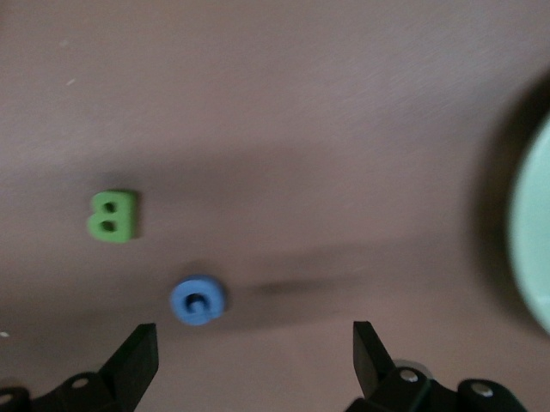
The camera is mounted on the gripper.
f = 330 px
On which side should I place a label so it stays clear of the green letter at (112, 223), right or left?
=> right
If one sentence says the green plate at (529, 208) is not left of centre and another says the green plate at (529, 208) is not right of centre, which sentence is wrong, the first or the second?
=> the second
